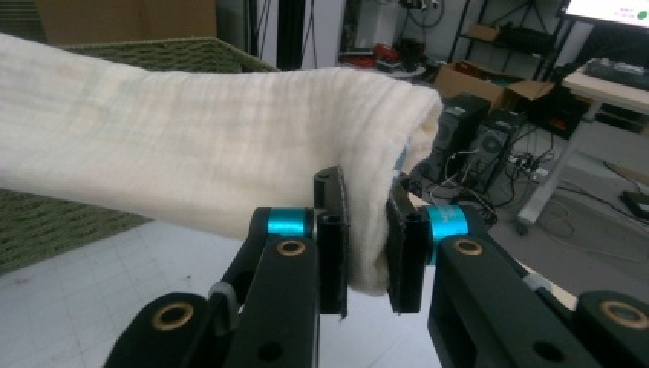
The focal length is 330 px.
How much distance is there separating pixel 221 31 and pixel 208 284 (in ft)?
7.353

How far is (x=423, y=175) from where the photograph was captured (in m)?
1.711

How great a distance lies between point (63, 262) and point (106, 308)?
2.96 inches

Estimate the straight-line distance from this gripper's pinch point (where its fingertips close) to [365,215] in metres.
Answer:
0.023

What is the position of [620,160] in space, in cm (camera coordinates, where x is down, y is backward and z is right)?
(-9.9, -141.3, 126.9)

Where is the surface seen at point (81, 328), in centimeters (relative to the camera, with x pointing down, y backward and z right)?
(11.4, -25.8, -18.9)

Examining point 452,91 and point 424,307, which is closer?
point 424,307

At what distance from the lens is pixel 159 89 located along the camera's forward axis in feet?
0.490

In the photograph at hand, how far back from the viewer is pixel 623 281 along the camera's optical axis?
1.292m

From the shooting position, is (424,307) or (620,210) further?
(620,210)

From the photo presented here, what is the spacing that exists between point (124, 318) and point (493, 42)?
9.805ft

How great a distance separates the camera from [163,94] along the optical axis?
0.148 meters

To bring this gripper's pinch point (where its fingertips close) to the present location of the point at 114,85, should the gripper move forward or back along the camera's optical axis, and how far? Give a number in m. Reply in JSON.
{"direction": "forward", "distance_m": 0.044}

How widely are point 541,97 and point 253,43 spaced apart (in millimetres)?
2129

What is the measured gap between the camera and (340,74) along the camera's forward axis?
11.2cm

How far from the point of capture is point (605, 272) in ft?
4.342

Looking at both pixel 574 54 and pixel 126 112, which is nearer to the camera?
pixel 126 112

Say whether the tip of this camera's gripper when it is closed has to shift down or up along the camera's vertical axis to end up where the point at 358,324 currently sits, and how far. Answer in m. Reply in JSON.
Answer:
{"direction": "down", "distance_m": 0.115}

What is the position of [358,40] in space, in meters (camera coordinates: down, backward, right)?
(-1.271, -2.959, 0.311)

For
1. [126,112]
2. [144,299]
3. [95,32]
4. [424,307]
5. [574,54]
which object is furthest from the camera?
[574,54]

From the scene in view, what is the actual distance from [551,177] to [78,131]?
73.31 inches

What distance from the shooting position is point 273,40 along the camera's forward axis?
1.414m

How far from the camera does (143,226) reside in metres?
0.353

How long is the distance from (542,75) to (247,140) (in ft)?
10.106

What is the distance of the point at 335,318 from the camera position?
0.951 feet

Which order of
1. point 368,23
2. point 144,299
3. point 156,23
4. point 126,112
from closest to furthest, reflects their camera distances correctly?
point 126,112 < point 144,299 < point 156,23 < point 368,23

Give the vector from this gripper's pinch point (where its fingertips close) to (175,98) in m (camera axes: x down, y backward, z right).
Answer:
(-0.043, -0.032, -0.074)
